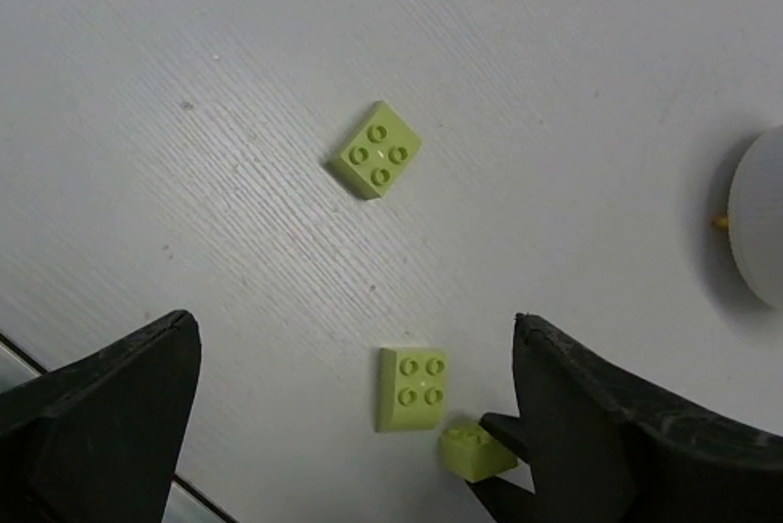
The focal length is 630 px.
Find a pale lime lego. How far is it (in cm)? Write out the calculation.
Location: (414, 375)
Endpoints: (411, 349), (411, 429)
Apparent span = 429 − 349 = 80 px
Physical span ≈ 4.4 cm
Depth = focal length × physical span ÷ apparent span = 630 × 4.4 ÷ 80 = 34.6 cm
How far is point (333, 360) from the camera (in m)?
0.341
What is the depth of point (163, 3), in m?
0.305
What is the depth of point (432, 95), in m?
0.367
